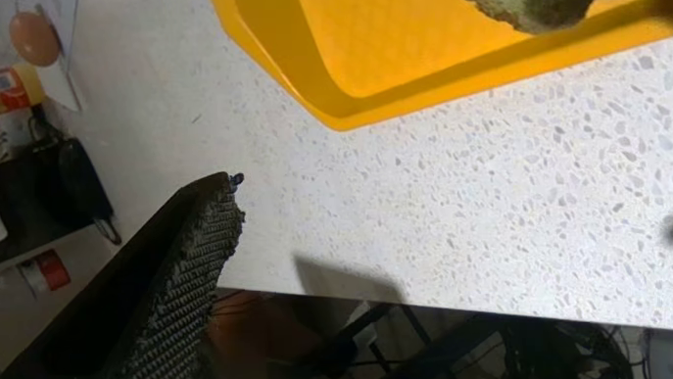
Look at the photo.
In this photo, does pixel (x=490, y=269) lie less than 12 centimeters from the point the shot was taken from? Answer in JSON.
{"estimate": false}
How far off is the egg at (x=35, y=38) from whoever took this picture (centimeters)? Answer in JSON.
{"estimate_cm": 73.6}
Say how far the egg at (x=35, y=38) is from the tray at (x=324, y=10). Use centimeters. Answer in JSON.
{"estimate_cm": 53.5}
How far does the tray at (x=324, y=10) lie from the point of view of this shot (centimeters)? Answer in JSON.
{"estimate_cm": 31.1}
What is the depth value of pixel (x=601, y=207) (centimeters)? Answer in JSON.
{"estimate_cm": 21.4}
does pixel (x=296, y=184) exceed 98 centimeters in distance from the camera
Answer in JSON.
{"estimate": false}
